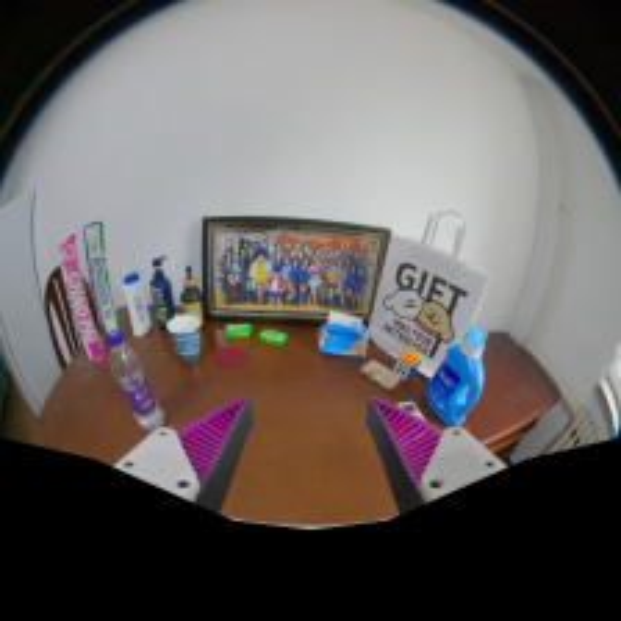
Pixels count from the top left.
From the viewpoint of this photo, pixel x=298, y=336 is 76.6 cm away.
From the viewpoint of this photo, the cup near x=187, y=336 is 53.4 cm away.
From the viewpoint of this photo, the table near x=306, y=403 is 53.1 cm away.
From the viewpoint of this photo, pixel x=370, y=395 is 57.2 cm away.
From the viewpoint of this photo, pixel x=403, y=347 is 67.8 cm away.
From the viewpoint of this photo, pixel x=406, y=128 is 62.9 cm away.
